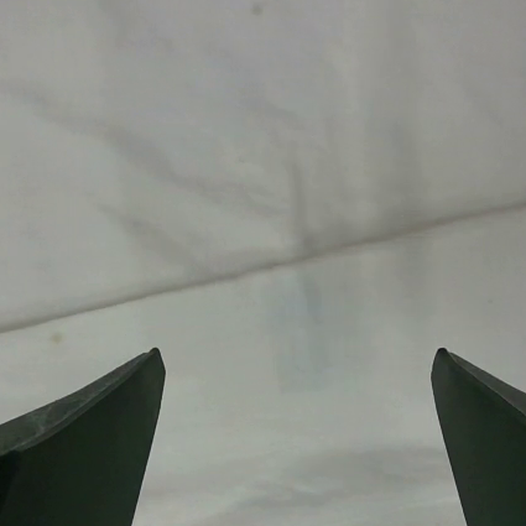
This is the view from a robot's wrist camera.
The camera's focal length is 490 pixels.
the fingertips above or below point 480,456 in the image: above
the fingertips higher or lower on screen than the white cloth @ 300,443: higher
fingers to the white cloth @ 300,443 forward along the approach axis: 2.8 centimetres
